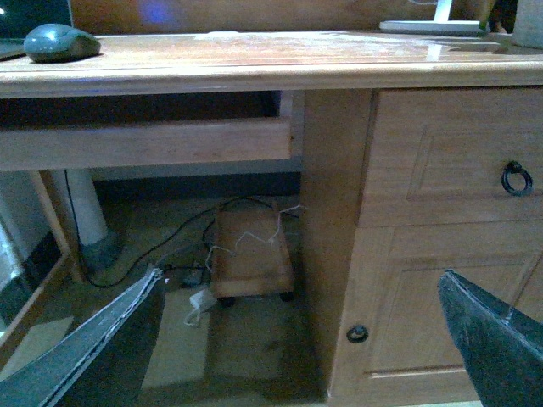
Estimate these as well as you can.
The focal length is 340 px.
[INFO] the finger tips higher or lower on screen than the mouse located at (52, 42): lower
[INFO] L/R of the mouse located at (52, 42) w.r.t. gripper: left
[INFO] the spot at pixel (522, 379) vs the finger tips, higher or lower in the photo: lower
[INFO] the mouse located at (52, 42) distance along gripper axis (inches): 13.7
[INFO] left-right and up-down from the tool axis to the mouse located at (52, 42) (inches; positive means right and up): (-10.2, 1.6)
